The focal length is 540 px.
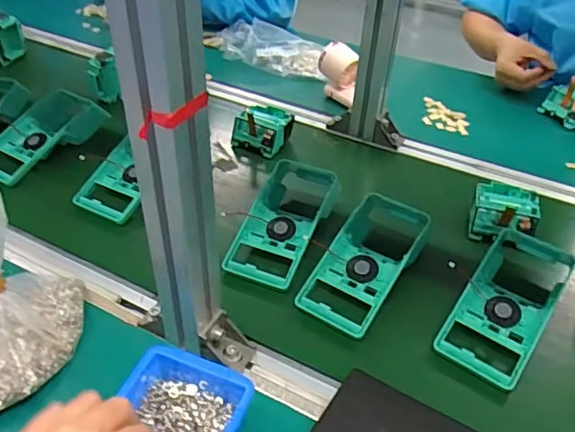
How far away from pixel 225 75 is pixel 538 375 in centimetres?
71.5

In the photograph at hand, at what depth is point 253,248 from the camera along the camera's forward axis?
0.641 meters

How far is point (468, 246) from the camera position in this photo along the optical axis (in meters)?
0.648

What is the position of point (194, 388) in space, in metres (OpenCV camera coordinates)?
(-0.079, 0.147, 0.456)

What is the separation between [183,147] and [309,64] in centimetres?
65.6

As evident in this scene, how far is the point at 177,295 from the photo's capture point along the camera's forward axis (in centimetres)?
45.9

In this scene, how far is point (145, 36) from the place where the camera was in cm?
31.1

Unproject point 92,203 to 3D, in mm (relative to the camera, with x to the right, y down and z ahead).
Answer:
(-247, -16, 676)

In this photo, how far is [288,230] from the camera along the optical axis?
0.627 metres

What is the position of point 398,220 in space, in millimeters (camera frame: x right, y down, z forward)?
(137, 6, 658)

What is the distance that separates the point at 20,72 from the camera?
101.9 centimetres

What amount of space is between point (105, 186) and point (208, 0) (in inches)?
22.07

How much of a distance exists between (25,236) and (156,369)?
275 millimetres

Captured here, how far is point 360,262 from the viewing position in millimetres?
582

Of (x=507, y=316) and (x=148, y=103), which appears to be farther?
(x=507, y=316)

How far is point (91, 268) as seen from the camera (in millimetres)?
617

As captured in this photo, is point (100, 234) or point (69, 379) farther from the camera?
point (100, 234)

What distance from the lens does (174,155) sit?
1.190 ft

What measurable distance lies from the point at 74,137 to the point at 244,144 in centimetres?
24.7

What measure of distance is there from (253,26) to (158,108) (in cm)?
72.3

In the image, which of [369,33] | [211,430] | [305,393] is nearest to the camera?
[211,430]

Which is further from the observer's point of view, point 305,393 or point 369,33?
point 369,33

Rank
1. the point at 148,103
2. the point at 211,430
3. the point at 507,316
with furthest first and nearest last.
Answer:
the point at 507,316
the point at 211,430
the point at 148,103
